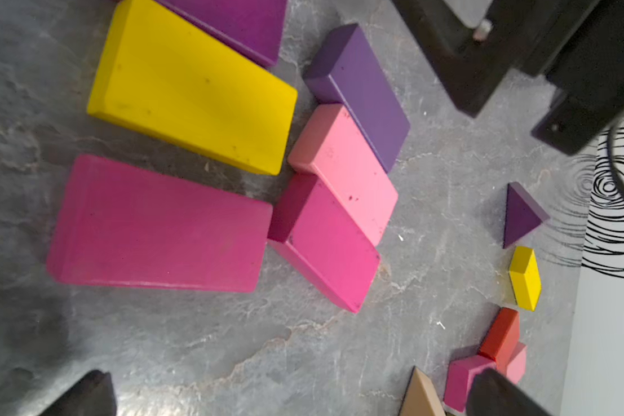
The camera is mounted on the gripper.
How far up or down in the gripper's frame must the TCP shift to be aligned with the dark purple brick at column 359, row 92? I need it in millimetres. up 43 mm
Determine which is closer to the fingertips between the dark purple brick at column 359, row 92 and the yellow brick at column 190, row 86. the yellow brick
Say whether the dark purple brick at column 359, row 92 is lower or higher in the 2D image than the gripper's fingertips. higher
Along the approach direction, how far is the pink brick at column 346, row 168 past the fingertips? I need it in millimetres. 79 mm
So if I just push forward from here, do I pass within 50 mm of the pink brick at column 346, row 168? yes
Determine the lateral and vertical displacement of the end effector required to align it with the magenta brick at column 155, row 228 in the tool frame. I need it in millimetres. left 36 mm / up 29 mm
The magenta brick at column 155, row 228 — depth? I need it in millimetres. 102 mm
